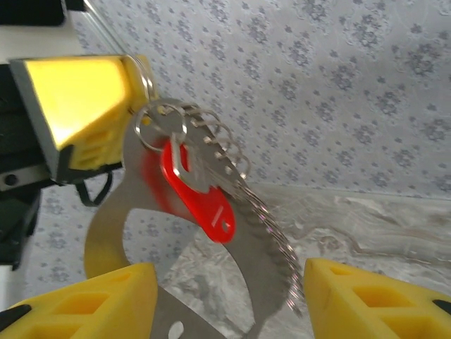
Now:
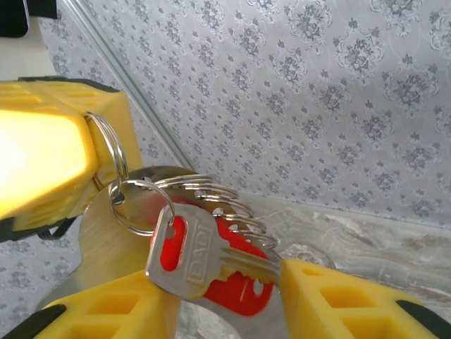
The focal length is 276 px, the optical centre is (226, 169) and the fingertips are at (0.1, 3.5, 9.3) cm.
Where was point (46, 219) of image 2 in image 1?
[92, 160]
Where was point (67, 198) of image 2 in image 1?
[109, 132]
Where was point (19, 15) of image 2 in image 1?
[54, 9]
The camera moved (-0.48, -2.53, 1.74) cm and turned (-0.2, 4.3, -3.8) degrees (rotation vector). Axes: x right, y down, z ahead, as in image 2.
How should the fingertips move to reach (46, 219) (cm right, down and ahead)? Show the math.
Same point in image 1: (92, 160)
Lens distortion: small
Without the rotation = (92, 160) rotated by (0.2, -4.3, 3.8) degrees = (66, 149)
Parallax in y = 149 − 219 = -70 px
Pixels from centre = 149 − 169 = -20 px
Depth = (focal length × move down − pixels from centre × move ahead) / parallax = (276 × (-2.53) − (-20) × 1.74) / (-70) = (-698.28 − (-34.8)) / (-70) = -663.48 / (-70) = 9.5 cm
Right of the camera = (x − centre x) × depth / focal length = (46 − 226) × 9.5 / 276 = -6.2 cm
Down from the camera = (y − centre y) × depth / focal length = (219 − 169) × 9.5 / 276 = 1.7 cm
Offset = (right, down, depth) − fingertips = (-6.2, 1.7, 9.5) − (0.1, 3.5, 9.3) = (-6.3, -1.8, 0.2) cm
Between the fingers? no
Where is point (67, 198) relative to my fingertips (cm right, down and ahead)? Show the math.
Same point in image 1: (109, 132)
Lens distortion: small
Without the rotation = (109, 132) rotated by (0.2, -4.3, 3.8) degrees = (87, 121)
Parallax in y = 121 − 198 = -77 px
Pixels from centre = 121 − 169 = -48 px
Depth = (focal length × move down − pixels from centre × move ahead) / parallax = (276 × (-2.53) − (-48) × 1.74) / (-77) = (-698.28 − (-83.52)) / (-77) = -614.76 / (-77) = 8.0 cm
Right of the camera = (x − centre x) × depth / focal length = (67 − 226) × 8.0 / 276 = -4.6 cm
Down from the camera = (y − centre y) × depth / focal length = (198 − 169) × 8.0 / 276 = 0.8 cm
Offset = (right, down, depth) − fingertips = (-4.6, 0.8, 8.0) − (0.1, 3.5, 9.3) = (-4.7, -2.7, -1.3) cm
Between the fingers? no
